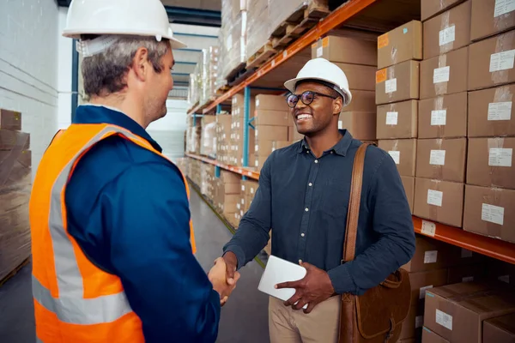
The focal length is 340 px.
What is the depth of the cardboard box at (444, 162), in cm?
181.2
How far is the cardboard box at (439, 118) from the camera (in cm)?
179.8
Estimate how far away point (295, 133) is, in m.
4.975
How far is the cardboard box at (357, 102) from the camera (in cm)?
270.3
